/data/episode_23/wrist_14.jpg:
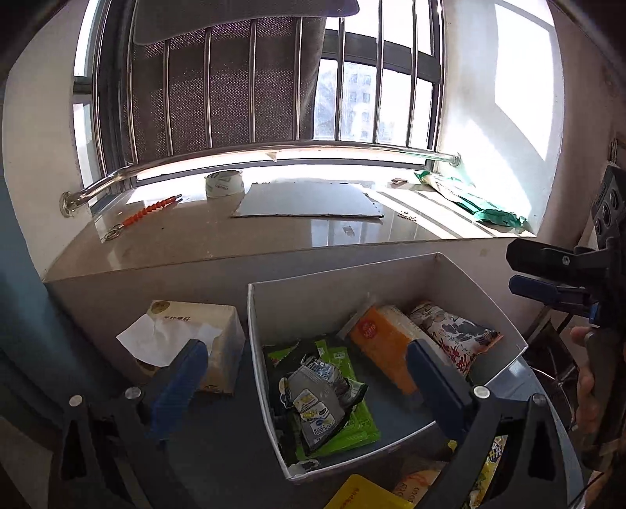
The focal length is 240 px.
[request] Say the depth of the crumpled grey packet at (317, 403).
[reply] 19.6 centimeters.
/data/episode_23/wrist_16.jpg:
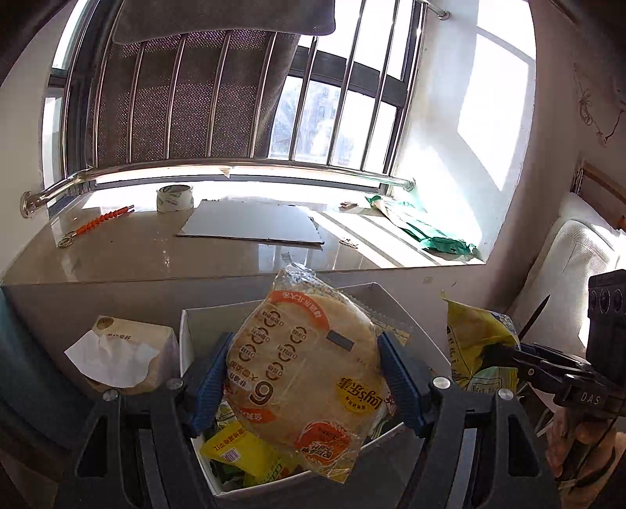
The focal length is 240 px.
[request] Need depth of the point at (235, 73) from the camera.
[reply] 47.7 centimeters.
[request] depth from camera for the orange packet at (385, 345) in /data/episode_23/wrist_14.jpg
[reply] 29.3 centimeters.
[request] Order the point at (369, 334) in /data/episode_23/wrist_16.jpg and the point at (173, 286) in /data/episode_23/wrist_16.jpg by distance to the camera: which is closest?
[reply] The point at (369, 334) in /data/episode_23/wrist_16.jpg.
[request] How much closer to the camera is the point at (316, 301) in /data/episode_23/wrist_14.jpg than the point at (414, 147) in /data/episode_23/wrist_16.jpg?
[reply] 49.9 centimeters.
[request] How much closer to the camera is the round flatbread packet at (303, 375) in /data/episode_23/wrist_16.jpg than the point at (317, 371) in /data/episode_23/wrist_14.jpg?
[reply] 12.1 centimeters.
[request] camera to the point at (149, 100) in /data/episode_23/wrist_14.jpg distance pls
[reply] 45.4 centimeters.
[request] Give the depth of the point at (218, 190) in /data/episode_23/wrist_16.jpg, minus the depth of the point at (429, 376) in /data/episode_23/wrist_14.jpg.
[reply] 56.8 centimeters.
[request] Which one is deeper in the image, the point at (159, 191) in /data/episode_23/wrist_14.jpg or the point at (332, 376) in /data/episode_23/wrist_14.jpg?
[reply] The point at (159, 191) in /data/episode_23/wrist_14.jpg.
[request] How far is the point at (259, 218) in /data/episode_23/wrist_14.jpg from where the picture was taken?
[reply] 41.9 centimeters.
